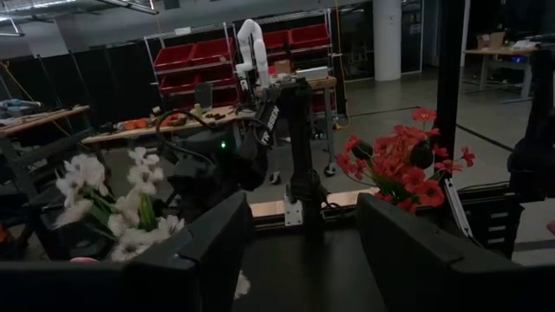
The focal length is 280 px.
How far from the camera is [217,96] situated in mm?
4427

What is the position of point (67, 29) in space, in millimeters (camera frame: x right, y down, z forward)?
(-3348, -2036, 4380)

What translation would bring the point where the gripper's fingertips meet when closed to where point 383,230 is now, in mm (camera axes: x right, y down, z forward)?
(21, 3, -25)

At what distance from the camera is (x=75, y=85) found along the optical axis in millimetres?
3655

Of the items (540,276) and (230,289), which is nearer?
(540,276)

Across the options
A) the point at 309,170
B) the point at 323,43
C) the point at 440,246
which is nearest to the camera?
the point at 440,246

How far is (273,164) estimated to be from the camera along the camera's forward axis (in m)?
3.53

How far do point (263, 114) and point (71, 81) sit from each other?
414.5 cm

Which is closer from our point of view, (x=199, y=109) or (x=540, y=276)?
(x=540, y=276)

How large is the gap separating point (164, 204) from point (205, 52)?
4127mm

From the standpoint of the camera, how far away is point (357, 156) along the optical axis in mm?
500

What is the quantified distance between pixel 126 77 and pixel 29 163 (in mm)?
1503

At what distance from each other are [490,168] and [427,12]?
14.705ft

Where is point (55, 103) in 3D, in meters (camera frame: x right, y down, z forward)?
(-2.955, -0.728, 3.658)

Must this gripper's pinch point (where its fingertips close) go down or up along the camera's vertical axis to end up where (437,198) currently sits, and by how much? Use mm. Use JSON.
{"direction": "down", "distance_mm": 36}

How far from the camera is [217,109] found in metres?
3.43

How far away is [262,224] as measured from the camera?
0.87 meters

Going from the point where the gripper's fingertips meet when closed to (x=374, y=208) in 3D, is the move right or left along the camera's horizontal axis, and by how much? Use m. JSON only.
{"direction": "right", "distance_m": 0.020}

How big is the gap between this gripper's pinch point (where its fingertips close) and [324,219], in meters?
0.76

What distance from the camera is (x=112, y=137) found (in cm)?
298.2

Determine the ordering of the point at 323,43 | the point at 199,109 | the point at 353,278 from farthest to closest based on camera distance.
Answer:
the point at 323,43
the point at 199,109
the point at 353,278

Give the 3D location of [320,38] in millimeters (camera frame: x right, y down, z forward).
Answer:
(689, -2019, 4695)

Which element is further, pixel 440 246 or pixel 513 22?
pixel 513 22

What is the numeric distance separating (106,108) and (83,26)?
1.74 meters

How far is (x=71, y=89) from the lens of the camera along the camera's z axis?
3.66 m

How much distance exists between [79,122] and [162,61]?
4.415ft

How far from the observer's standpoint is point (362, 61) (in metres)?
5.90
